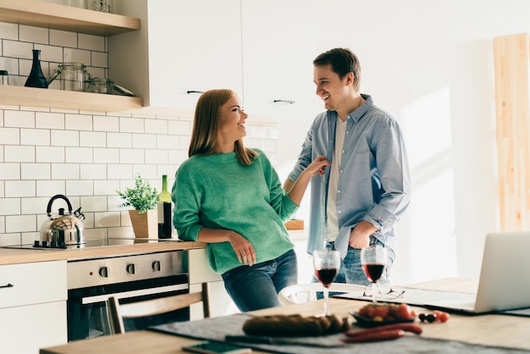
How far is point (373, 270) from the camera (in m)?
1.812
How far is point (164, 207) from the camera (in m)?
3.625
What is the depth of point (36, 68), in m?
3.408
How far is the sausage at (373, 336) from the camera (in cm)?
150.8
